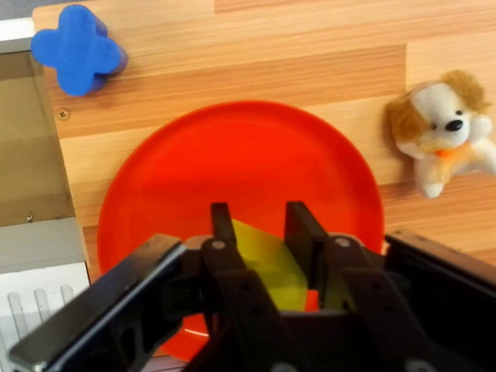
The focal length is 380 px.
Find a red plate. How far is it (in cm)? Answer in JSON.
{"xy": [240, 154], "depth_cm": 24.3}
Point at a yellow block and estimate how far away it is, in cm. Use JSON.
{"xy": [273, 269], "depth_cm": 14.6}
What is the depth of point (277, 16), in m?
0.23
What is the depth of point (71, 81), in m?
0.19
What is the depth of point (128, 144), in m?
0.24
